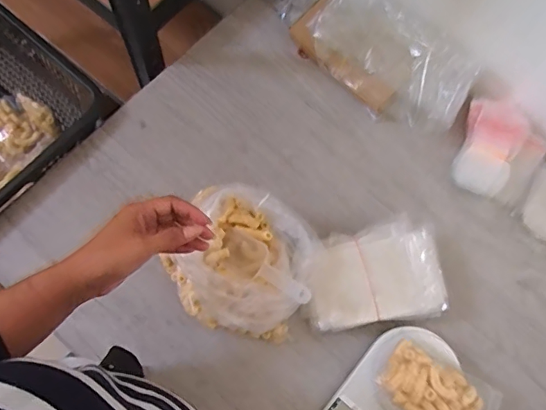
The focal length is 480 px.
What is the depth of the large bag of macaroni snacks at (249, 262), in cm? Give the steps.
Endpoints: (160, 256), (286, 327)
Actual span ≈ 18.9 cm
Span in the image = sqrt((286 - 160)^2 + (327 - 256)^2) = 145 px
Depth = focal length * actual span / span in the image = 480 * 18.9 / 145 = 62.6 cm
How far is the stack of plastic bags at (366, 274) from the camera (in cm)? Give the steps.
Endpoints: (302, 307), (445, 287)
Actual span ≈ 19.8 cm
Span in the image = sqrt((445 - 302)^2 + (307 - 287)^2) = 144 px
Depth = focal length * actual span / span in the image = 480 * 19.8 / 144 = 66.0 cm
